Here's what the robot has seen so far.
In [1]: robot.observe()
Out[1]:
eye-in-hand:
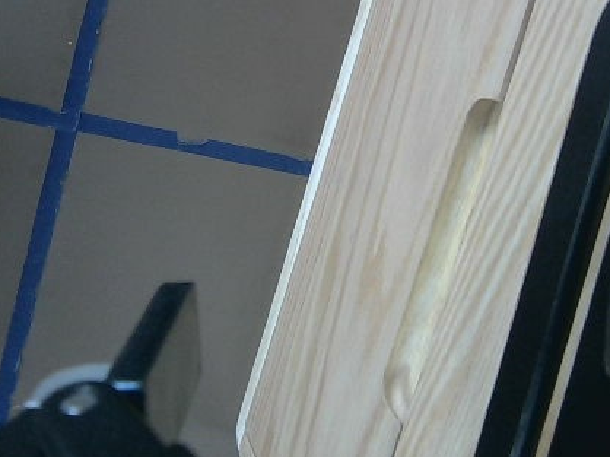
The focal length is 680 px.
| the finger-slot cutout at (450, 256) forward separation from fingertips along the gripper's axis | 0.099 m |
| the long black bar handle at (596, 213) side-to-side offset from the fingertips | right: 0.043 m |
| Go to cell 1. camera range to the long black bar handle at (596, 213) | 0.152 m |
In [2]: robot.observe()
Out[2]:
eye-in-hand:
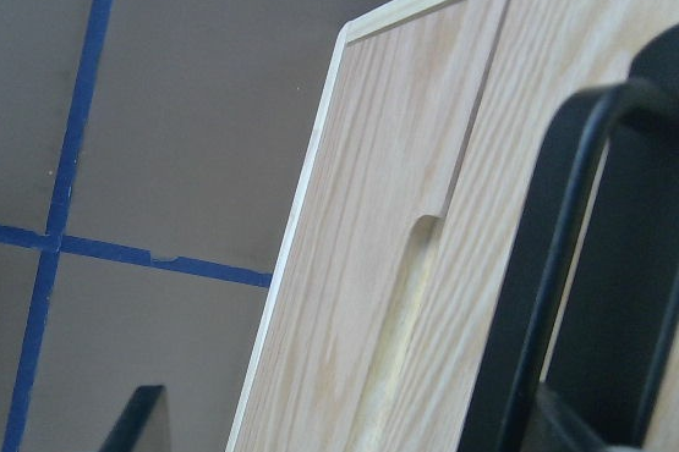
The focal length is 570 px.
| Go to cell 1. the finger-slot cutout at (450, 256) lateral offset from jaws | right: 0.024 m |
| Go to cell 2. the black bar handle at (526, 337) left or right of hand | right |
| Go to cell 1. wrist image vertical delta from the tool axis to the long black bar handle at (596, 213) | up: 0.022 m |
